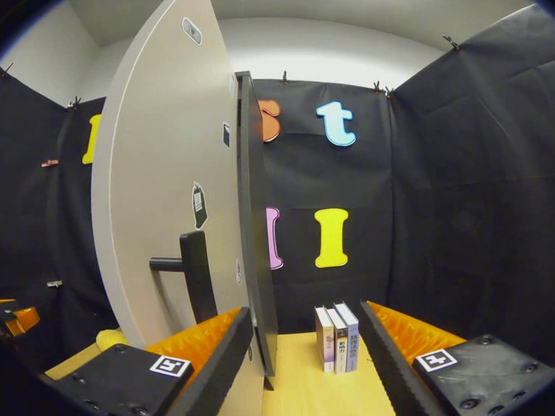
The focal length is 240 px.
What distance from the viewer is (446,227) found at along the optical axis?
27.27 inches

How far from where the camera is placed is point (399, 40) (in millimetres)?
1143

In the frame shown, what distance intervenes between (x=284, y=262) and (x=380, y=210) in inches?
21.63

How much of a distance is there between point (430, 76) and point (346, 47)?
0.76 metres

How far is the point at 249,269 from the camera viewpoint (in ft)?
1.45

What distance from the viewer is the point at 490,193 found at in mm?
480

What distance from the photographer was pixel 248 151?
452 mm

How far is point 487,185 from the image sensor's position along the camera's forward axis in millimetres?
491

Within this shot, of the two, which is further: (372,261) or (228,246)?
(372,261)

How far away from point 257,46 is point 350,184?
1.08 metres

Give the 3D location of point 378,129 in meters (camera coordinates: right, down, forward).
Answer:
(0.525, -0.466, 1.072)

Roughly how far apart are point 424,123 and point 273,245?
911mm

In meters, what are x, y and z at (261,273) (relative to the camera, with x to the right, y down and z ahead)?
(-0.037, 0.167, 0.500)

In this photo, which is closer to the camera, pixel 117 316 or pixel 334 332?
pixel 117 316

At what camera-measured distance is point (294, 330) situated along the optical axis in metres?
1.04

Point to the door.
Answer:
(165, 174)

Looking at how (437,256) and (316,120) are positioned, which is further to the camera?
(316,120)

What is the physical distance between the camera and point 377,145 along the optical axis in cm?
106.9
